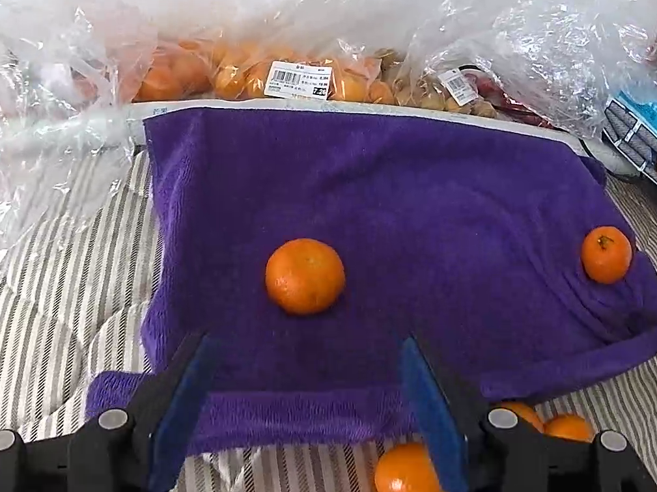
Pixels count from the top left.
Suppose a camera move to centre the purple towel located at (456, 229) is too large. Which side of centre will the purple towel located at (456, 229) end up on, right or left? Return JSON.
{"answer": "left"}

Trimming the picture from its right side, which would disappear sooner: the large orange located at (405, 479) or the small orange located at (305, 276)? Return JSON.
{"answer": "the large orange"}

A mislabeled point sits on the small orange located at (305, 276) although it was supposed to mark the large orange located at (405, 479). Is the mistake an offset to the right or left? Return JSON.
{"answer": "left"}

